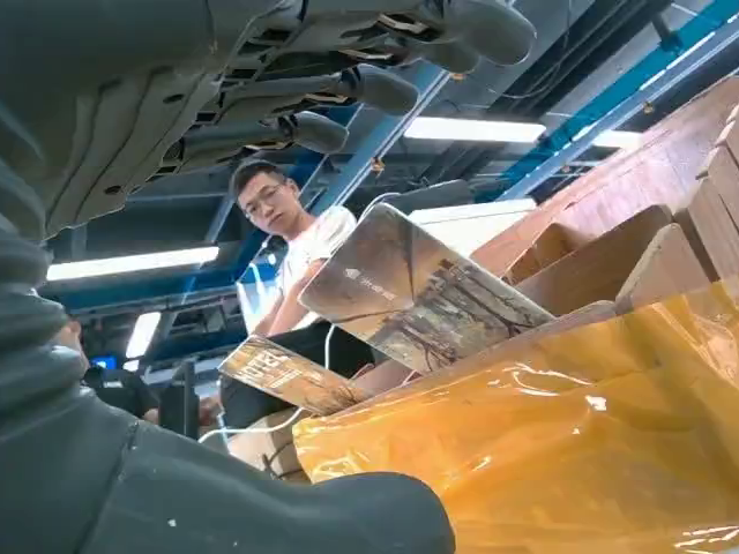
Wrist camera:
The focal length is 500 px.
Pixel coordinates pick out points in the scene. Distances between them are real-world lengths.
the spot at (x=521, y=326) ↔ the spot at (x=396, y=315) distance	3 centimetres.
depth at the printed card near (x=423, y=294)	12 centimetres.
proximity winner the spot at (x=396, y=433) vs the spot at (x=601, y=249)	The spot at (x=601, y=249).
Euclidean distance the spot at (x=601, y=249) to the printed card near (x=423, y=294)	5 centimetres.
the spot at (x=249, y=357) minus the spot at (x=396, y=315) depth	5 centimetres.
the spot at (x=521, y=326) depth (from camera)	11 centimetres.
